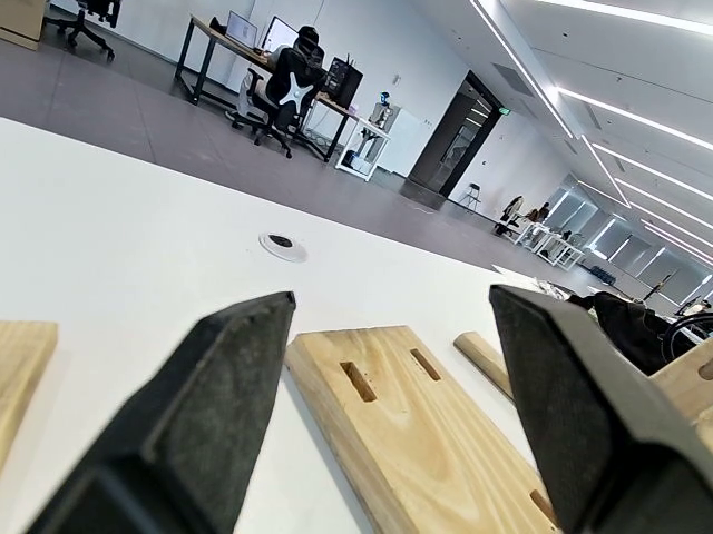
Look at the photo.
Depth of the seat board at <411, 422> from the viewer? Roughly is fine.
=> 24 cm
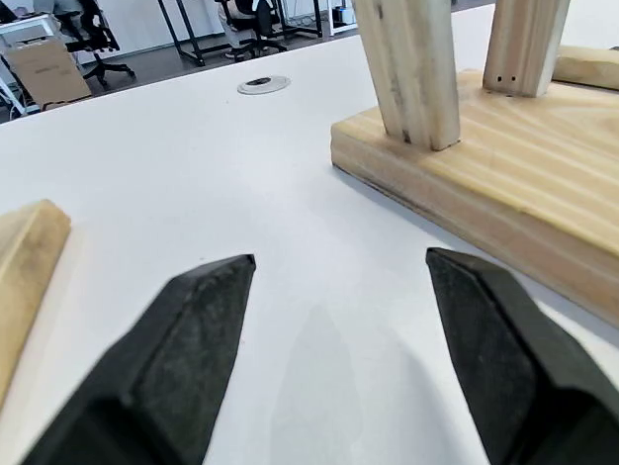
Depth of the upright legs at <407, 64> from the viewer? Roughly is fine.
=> 14 cm
